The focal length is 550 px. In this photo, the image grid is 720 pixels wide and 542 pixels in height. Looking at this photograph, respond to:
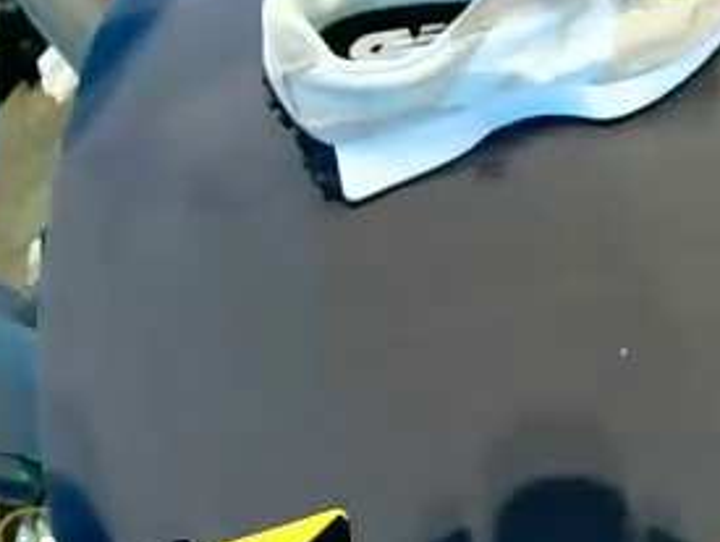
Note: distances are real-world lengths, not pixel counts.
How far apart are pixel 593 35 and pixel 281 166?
0.652 ft

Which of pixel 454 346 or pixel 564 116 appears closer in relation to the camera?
pixel 454 346

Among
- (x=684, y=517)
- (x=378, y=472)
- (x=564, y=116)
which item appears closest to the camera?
(x=684, y=517)

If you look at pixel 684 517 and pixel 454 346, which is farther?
pixel 454 346

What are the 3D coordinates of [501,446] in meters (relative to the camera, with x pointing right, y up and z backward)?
(0.064, -0.083, -0.245)

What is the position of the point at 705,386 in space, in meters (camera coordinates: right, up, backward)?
(0.161, -0.054, -0.219)

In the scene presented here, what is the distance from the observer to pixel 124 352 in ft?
1.127

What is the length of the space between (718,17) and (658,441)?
0.240 m

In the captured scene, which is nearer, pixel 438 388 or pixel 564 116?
pixel 438 388

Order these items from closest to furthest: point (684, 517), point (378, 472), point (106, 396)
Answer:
point (684, 517) → point (378, 472) → point (106, 396)

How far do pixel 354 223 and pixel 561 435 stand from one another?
0.160 meters

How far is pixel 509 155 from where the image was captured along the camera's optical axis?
29.5 centimetres

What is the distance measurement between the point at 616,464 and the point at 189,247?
282 mm

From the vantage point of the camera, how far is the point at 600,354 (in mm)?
243

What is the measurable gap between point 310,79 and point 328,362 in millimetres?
142

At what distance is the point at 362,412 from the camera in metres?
0.275

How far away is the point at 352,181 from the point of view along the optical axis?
0.303m

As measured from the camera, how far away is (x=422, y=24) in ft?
0.910

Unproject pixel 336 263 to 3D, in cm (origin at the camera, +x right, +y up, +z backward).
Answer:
(-1.3, 0.4, -30.8)

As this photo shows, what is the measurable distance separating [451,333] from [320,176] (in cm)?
12.8

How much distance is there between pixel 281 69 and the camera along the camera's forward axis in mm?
245

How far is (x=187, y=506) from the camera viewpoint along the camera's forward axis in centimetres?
29.3

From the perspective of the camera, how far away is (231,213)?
347 millimetres
